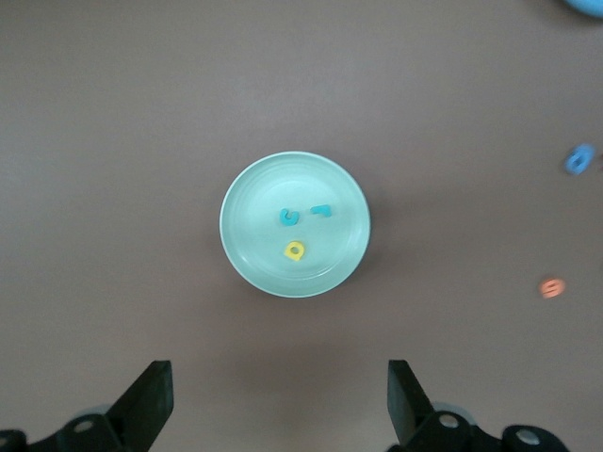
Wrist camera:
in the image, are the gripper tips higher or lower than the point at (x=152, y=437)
Higher.
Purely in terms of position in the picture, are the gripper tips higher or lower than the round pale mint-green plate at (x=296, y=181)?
Lower.
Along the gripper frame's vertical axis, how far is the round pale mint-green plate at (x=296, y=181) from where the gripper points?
Up by 3.9 inches.
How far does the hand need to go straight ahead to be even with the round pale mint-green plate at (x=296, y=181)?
13.2 inches.
